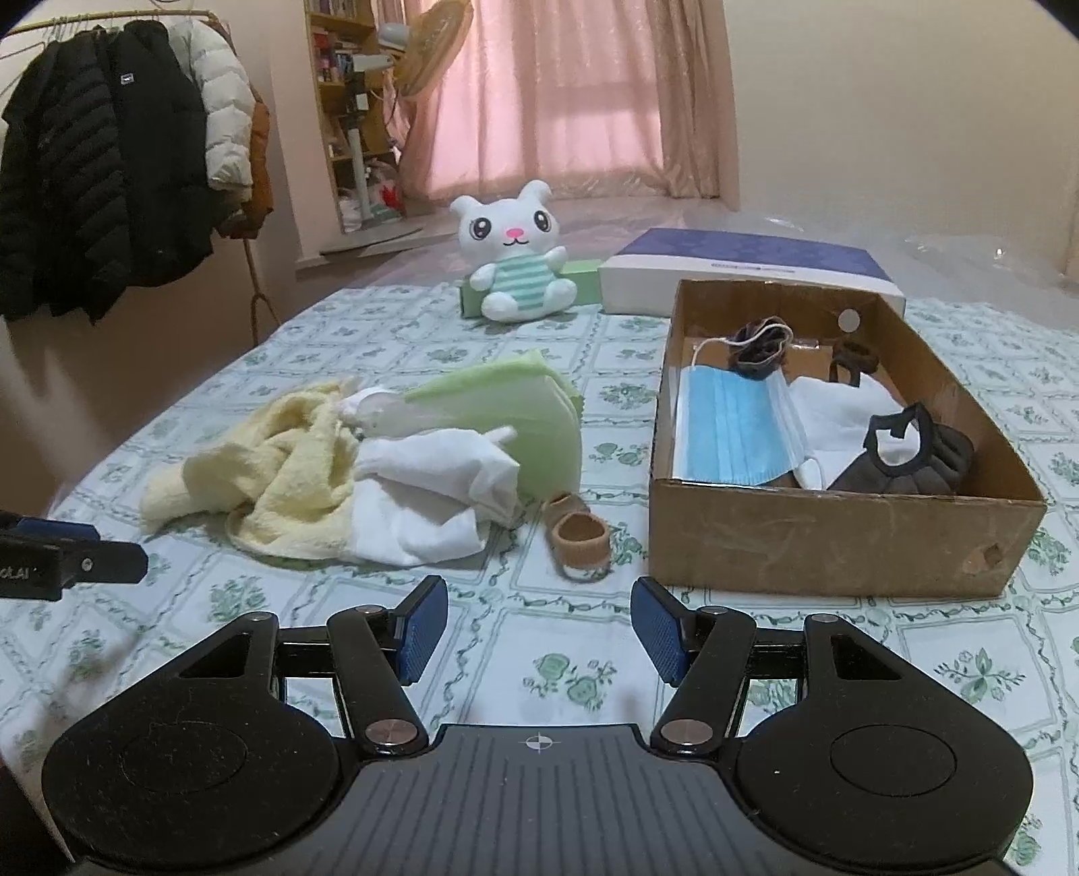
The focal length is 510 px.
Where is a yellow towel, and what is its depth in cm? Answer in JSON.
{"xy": [278, 470], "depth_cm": 30.9}
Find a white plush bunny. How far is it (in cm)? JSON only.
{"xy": [511, 235], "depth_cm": 54.3}
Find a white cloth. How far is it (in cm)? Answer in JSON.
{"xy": [429, 497], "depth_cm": 28.4}
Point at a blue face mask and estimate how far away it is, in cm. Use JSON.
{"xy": [740, 433], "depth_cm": 34.2}
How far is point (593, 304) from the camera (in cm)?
62.7
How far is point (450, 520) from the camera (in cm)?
27.2
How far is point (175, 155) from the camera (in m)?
0.690
